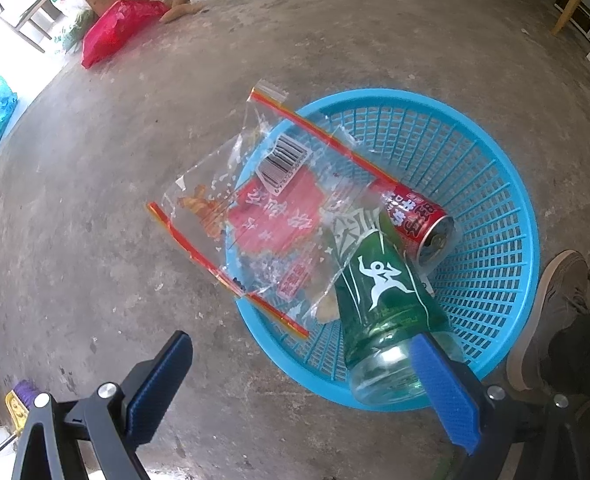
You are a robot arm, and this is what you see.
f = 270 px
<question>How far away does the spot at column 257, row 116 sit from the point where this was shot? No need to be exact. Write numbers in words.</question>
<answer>one hundred eighty-one millimetres</answer>
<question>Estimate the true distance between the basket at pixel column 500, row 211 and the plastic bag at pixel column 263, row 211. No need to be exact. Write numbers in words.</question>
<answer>two hundred thirteen millimetres</answer>
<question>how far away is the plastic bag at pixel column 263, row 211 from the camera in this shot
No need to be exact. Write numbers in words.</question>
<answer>one hundred eighty-six millimetres</answer>
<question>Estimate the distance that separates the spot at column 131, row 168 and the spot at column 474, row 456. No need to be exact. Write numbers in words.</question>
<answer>six hundred forty millimetres</answer>
